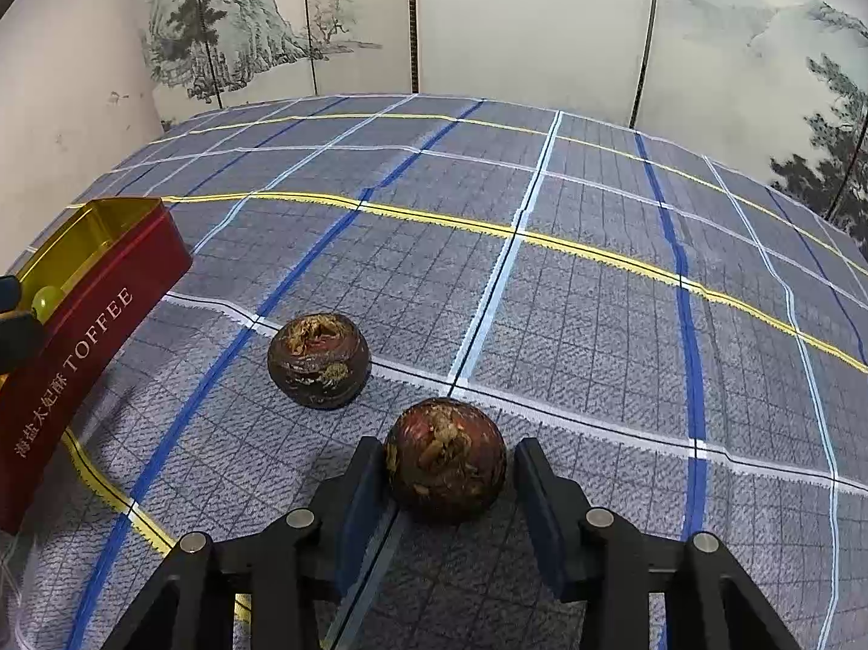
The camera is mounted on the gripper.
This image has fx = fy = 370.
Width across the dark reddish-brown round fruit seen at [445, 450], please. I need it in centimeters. 3.6
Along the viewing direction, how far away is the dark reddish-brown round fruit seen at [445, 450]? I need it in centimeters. 10.3
